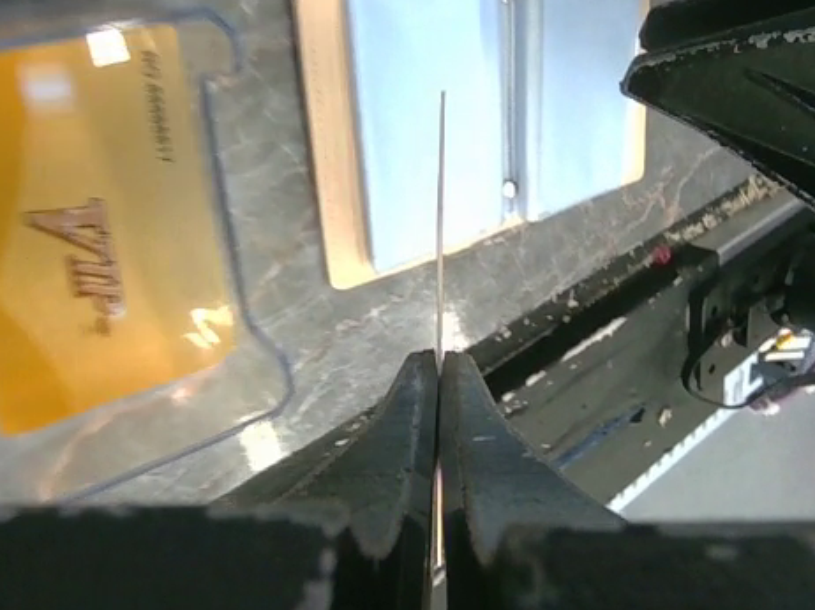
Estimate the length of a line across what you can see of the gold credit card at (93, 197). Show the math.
Actual span ≈ 8.2 cm
Opposite edges: (40, 44), (159, 385)
Apparent span = √((159 − 40)² + (385 − 44)²) = 361 px
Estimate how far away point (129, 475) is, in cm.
23.5
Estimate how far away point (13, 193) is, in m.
0.15
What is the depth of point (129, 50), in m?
0.16
